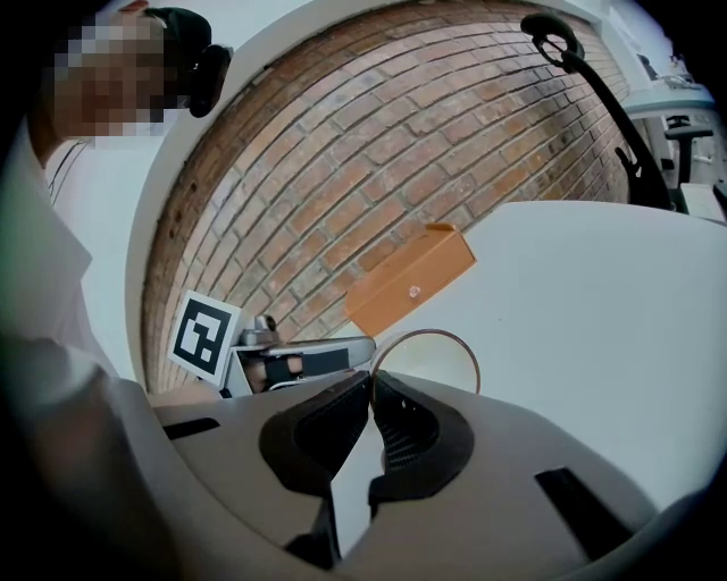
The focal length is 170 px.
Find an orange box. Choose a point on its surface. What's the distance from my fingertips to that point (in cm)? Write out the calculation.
Where the fingertips would meet: pixel (359, 370), depth: about 10.7 cm
Orange box: pixel (429, 261), depth: about 27.0 cm
Ahead = object depth - fingertip depth = 27.0 - 10.7 = 16.3 cm
Right of the fingertips: about 10.5 cm
Down from the fingertips: about -9.8 cm
Total distance = sqrt(ahead^2 + right^2 + down^2) = sqrt(16.3^2 + 10.5^2 + (-9.8)^2) = 21.7 cm
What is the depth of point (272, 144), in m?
0.309
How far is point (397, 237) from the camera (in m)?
0.396
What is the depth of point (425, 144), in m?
0.316
